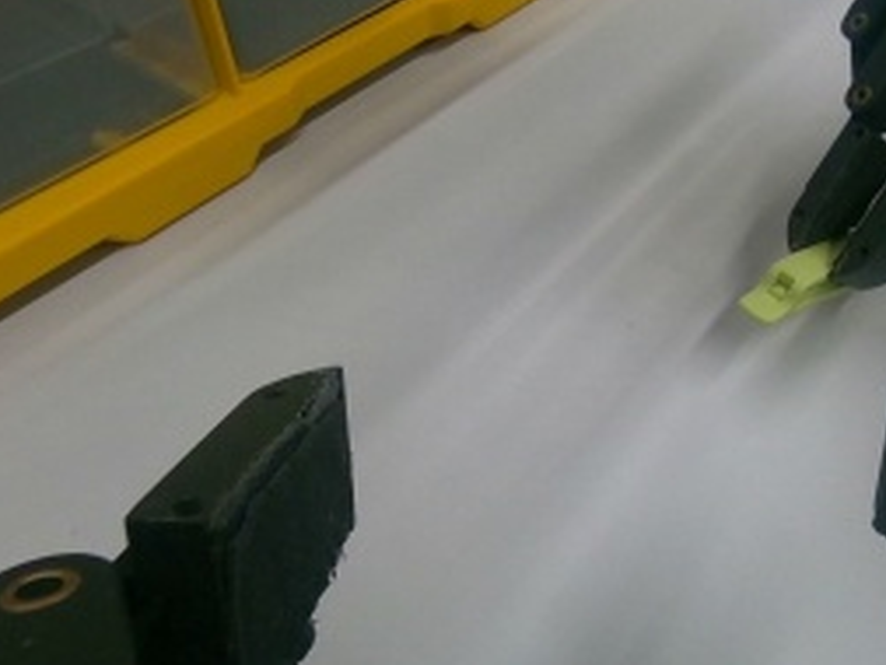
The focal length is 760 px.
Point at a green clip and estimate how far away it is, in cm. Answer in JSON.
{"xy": [793, 285], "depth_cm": 22.2}
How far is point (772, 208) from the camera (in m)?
0.287
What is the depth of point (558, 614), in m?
0.185
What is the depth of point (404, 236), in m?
0.268
